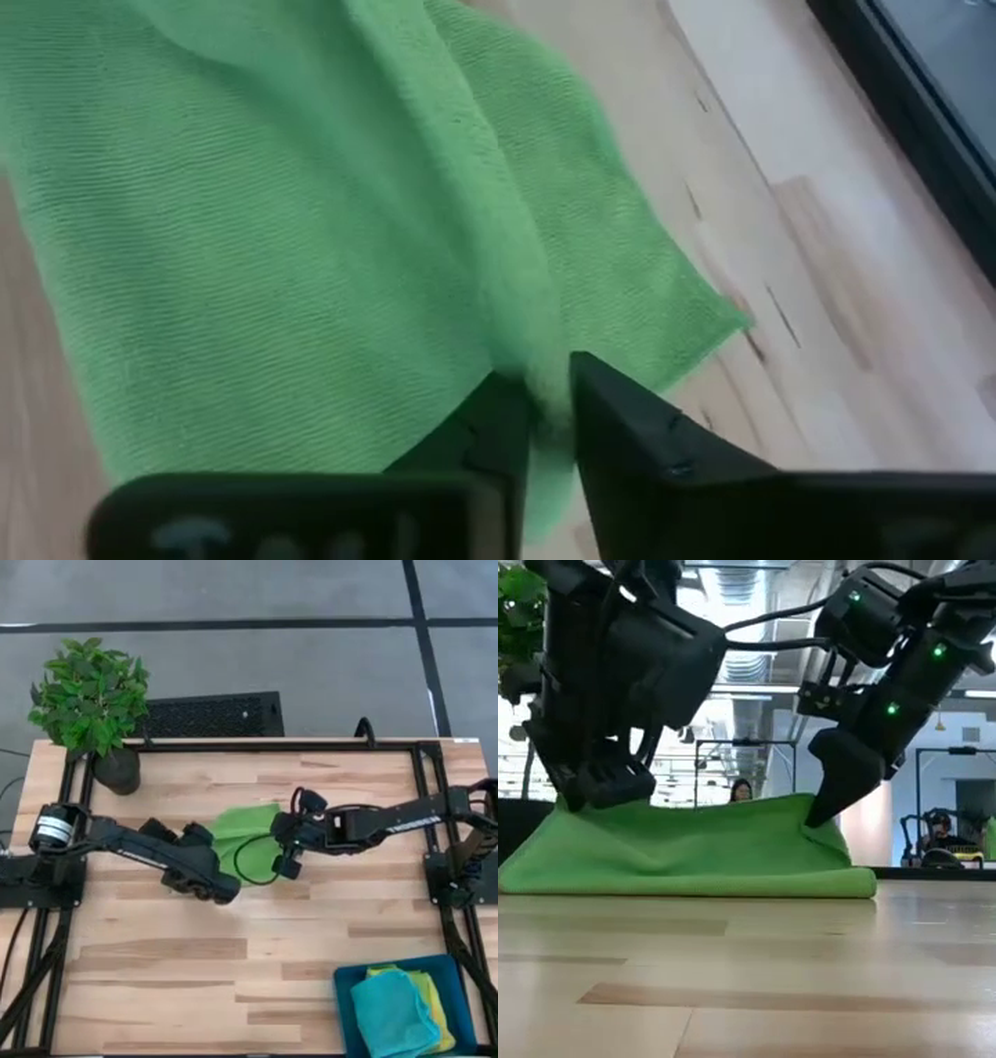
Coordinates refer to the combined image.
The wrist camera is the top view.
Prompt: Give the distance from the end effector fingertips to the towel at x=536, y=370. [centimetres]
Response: 1.8

